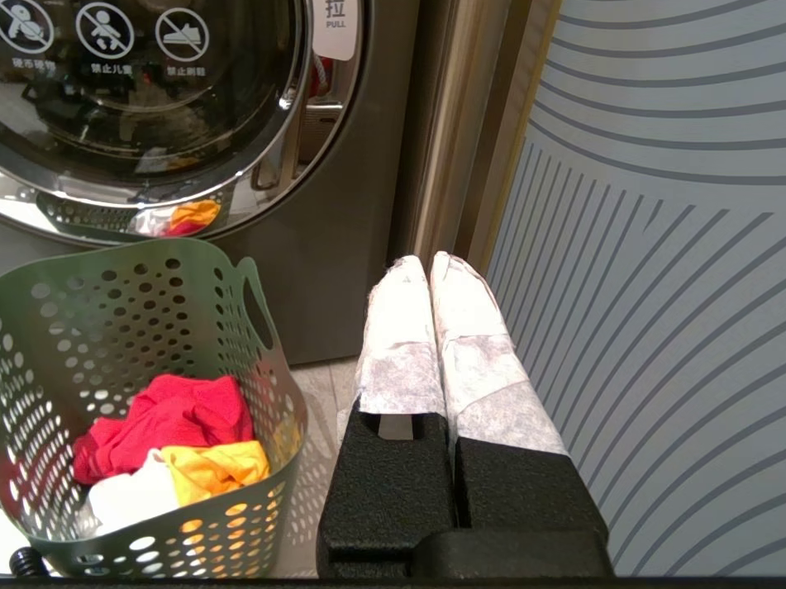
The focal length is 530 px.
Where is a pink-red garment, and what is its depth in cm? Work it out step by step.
Location: (188, 412)
Edge pixels: (74, 444), (242, 397)
Size in the image = √((242 - 74)² + (444 - 397)²) = 174 px
Actual size ≈ 23.5 cm
Distance from the camera = focal length · actual size / size in the image = 530 · 23.5 / 174 = 71.6 cm
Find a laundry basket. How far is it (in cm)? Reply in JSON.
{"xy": [107, 317], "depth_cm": 71.3}
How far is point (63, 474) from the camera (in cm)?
64.0
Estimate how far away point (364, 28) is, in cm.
59.4
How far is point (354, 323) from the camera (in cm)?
91.5
